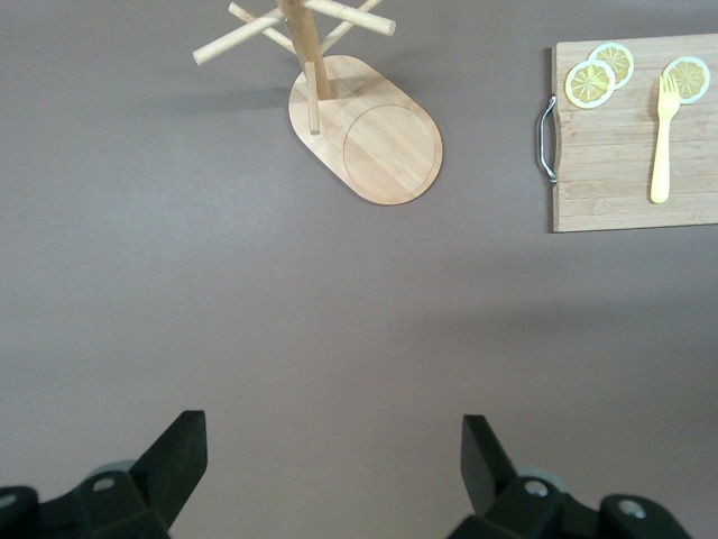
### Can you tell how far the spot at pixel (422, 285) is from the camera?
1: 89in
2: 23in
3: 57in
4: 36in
2

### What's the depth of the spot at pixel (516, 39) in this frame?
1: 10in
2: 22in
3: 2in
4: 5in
2

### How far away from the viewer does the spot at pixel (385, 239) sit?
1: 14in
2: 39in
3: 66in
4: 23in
4

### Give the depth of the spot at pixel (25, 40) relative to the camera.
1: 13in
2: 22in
2

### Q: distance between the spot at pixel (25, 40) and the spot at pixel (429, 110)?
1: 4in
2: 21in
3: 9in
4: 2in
2

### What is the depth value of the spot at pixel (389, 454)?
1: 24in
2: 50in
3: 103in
1

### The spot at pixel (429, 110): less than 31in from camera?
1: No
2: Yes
2

